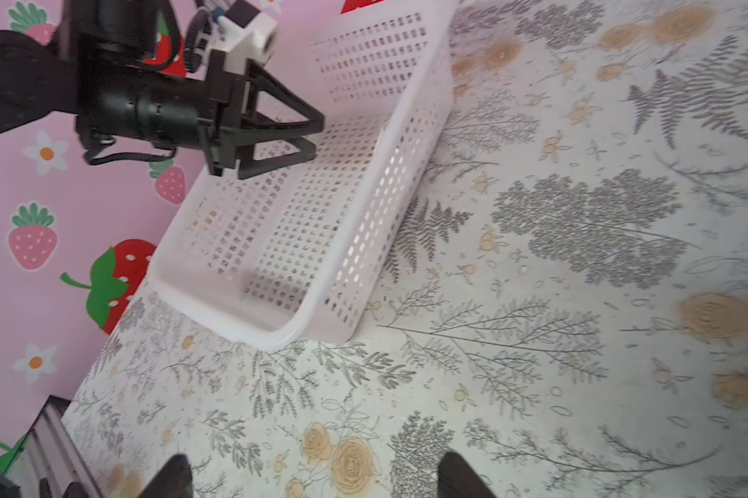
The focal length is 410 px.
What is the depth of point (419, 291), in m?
0.357
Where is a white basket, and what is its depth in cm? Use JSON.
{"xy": [270, 256], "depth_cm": 50.4}
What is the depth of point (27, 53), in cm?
27.9
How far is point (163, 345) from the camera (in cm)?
55.8
